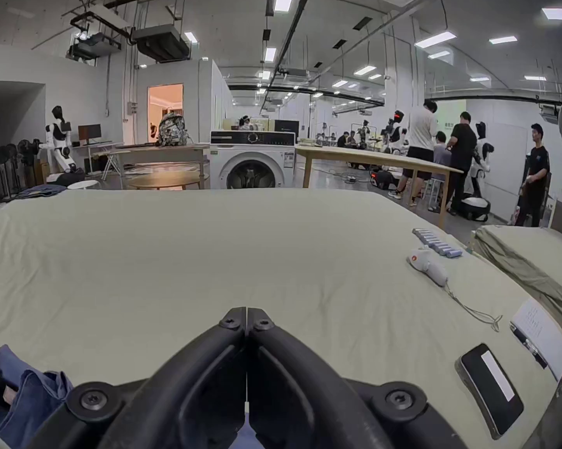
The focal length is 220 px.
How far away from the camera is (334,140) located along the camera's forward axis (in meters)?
7.936

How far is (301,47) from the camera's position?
7.110 metres

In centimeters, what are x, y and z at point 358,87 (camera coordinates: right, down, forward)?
(328.2, -535.1, 746.7)

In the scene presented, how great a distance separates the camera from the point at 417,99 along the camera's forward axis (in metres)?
5.158

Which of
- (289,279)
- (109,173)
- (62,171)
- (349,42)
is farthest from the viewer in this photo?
(349,42)

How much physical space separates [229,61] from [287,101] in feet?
9.499

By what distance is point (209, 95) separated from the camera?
17.409 feet

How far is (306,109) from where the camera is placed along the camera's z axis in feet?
25.086

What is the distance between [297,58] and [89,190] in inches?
381.36

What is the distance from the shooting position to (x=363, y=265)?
473 mm

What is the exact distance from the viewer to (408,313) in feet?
1.093

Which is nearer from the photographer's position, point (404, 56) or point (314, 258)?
point (314, 258)

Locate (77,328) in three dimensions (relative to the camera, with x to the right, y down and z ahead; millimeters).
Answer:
(-295, 166, 210)

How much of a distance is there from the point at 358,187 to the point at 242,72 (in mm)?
6789

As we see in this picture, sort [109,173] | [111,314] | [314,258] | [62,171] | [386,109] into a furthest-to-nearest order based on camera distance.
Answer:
[386,109]
[109,173]
[62,171]
[314,258]
[111,314]

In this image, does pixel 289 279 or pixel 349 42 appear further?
pixel 349 42

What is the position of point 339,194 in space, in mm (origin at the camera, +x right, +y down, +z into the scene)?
(282, -140, 1032)

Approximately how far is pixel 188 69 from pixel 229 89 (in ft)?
8.909

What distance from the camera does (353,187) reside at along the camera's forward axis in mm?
4177

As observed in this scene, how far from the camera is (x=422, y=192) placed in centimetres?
339.9

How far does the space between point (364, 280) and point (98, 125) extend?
6379 mm

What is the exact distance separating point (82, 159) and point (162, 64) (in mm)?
3579

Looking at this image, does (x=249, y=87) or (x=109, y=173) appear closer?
(x=109, y=173)
